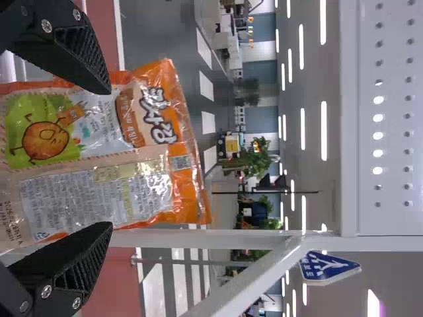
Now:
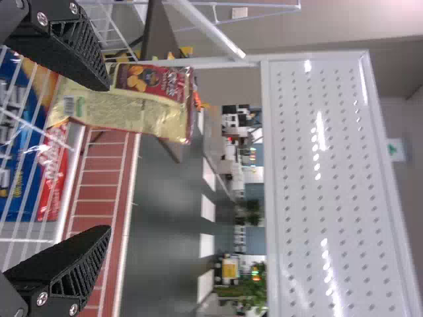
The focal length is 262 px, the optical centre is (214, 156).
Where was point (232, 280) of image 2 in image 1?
[235, 153]
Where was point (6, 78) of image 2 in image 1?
out of view
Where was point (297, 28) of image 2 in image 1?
out of view
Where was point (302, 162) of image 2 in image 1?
out of view
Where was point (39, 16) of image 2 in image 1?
on the gripper
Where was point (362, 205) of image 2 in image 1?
out of view
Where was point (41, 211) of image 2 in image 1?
out of view
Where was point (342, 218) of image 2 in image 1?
out of view
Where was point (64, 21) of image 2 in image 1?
on the gripper
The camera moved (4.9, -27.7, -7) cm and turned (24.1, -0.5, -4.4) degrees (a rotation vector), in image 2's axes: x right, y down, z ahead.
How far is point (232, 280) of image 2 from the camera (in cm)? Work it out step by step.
Same point in image 1: (235, 153)
Lens distortion: small
With the camera's turn undone = (235, 153) rotated by (-24.1, 0.5, 4.4) degrees = (235, 272)
Shift in y = 272 - 280 = -8 px, too small to triangulate
Depth ≈ 697.2 cm
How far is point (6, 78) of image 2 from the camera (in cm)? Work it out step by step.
Same point in image 1: out of view, so can't triangulate
Depth ≈ 39.3 cm
